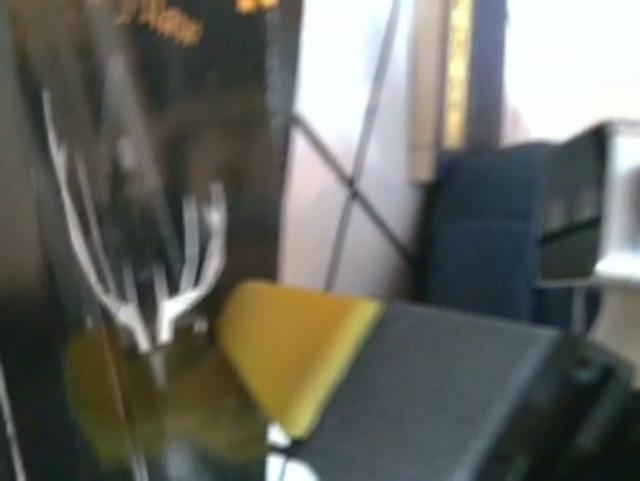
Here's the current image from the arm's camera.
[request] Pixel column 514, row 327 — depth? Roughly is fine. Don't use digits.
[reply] Thirteen centimetres.
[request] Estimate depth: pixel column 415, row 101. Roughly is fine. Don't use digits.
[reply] Thirty centimetres.
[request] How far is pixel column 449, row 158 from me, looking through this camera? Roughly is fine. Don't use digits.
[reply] Thirty-two centimetres.
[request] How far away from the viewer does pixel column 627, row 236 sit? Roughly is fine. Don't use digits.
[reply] Seventeen centimetres.
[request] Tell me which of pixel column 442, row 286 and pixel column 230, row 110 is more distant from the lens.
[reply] Pixel column 442, row 286.
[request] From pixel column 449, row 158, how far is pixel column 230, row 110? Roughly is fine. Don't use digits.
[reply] Eighteen centimetres.
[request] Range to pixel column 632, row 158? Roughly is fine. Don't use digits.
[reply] Seventeen centimetres.
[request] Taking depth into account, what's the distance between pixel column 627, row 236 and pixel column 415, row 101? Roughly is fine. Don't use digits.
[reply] Fifteen centimetres.
